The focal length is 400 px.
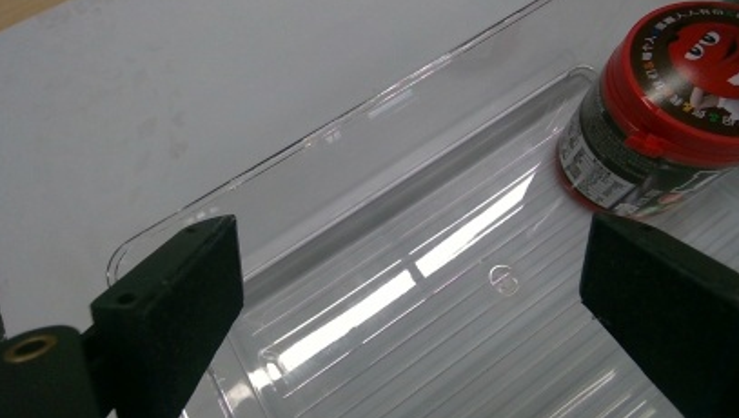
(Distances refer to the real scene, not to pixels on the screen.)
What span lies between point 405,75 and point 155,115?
0.536 ft

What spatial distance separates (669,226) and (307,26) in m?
0.247

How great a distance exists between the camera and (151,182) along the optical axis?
235 mm

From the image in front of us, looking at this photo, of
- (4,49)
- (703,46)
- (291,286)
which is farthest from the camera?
(4,49)

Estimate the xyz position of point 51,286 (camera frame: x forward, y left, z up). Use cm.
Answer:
(21.5, 17.4, -4.2)

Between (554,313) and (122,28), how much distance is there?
342 mm

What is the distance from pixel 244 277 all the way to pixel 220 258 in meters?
0.128

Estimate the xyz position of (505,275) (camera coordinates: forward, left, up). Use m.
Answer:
(0.193, -0.067, -0.033)

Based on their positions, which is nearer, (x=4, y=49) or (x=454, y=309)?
(x=454, y=309)

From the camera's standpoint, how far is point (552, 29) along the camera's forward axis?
25.1 centimetres

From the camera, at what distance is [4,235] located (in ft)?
0.757

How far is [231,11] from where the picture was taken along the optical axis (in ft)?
0.934

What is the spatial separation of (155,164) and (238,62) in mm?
87

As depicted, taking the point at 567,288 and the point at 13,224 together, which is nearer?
the point at 567,288

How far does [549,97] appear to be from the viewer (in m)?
0.231

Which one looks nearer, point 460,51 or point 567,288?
point 567,288

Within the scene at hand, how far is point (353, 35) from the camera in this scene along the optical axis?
26.5 cm

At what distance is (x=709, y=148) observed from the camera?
5.19 inches

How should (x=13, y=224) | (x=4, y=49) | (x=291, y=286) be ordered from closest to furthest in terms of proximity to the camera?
1. (x=291, y=286)
2. (x=13, y=224)
3. (x=4, y=49)

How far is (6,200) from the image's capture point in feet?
0.787

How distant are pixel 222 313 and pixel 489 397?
0.446ft

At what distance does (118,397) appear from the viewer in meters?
0.065

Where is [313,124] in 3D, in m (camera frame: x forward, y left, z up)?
(0.240, 0.034, 0.051)
